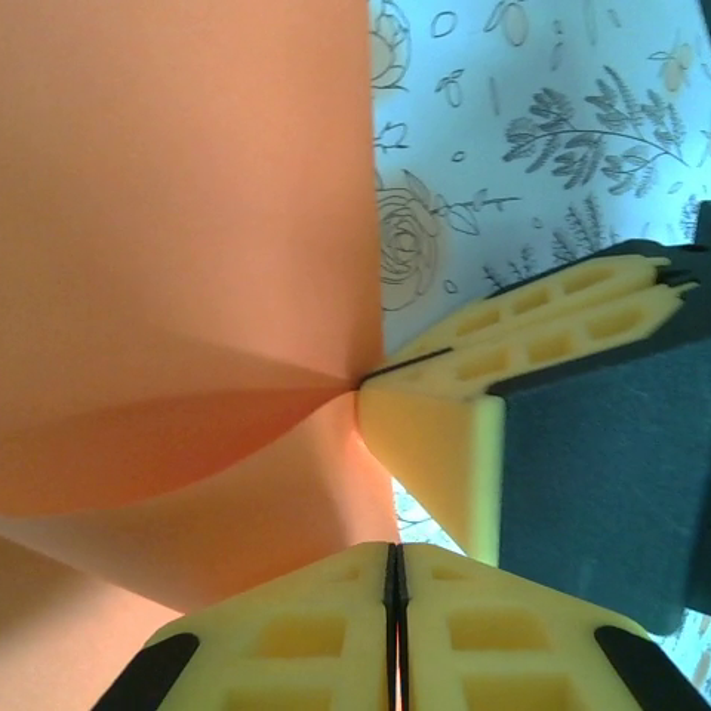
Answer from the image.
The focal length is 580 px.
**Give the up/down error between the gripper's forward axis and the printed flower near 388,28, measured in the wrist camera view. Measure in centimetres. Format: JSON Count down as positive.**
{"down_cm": -8}

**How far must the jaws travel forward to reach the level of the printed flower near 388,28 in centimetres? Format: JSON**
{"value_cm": 6}

